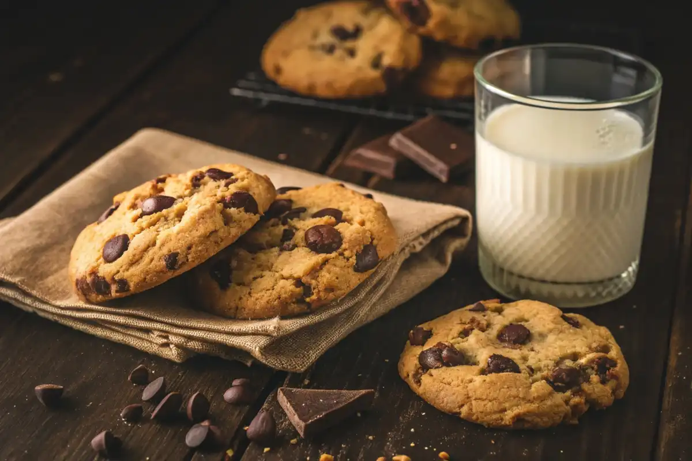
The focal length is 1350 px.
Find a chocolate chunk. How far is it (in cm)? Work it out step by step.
Location: (321, 407)
Edge pixels: (284, 411), (371, 402)
Apparent size = sqrt((371 - 284)^2 + (411 - 402)^2) = 87 px
True size ≈ 3.2 cm
Distance from the camera = focal length * true size / apparent size = 1350 * 3.2 / 87 = 49.7 cm
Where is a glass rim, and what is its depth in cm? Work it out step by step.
Location: (570, 104)
Edge pixels: (473, 75), (661, 84)
Apparent size = sqrt((661 - 473)^2 + (84 - 75)^2) = 188 px
True size ≈ 7.3 cm
Distance from the camera = focal length * true size / apparent size = 1350 * 7.3 / 188 = 52.4 cm
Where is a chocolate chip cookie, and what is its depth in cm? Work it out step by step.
Location: (515, 363)
Edge pixels: (401, 359), (627, 370)
Apparent size = sqrt((627 - 401)^2 + (370 - 359)^2) = 226 px
True size ≈ 8.4 cm
Distance from the camera = focal length * true size / apparent size = 1350 * 8.4 / 226 = 50.2 cm
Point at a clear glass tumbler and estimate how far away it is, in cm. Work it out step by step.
Location: (563, 170)
Edge pixels: (556, 305), (568, 45)
Apparent size = sqrt((568 - 556)^2 + (305 - 45)^2) = 260 px
True size ≈ 10.6 cm
Distance from the camera = focal length * true size / apparent size = 1350 * 10.6 / 260 = 55.0 cm
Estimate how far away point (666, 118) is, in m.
0.73
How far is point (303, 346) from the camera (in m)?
0.52
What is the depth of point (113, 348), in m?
0.54
